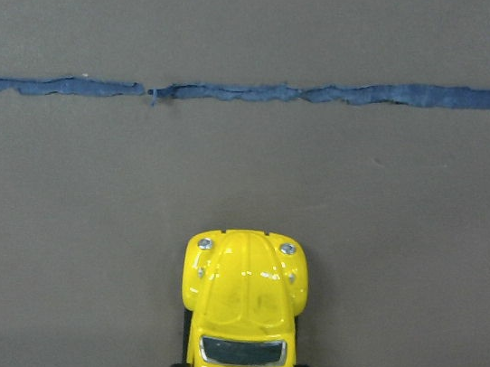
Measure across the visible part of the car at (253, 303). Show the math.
Real size: about 4.4 cm
Edges: (183, 303), (306, 303)
Size in the image = 306 - 183 = 123 px
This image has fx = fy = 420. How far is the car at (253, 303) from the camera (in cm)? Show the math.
Depth = focal length * real size / size in the image = 420 * 4.4 / 123 = 15.0 cm
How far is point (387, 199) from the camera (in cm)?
17.4
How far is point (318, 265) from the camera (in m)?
0.176
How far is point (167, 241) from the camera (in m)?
0.180
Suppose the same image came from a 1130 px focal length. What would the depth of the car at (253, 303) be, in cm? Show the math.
Depth = focal length * real size / size in the image = 1130 * 4.4 / 123 = 40.4 cm
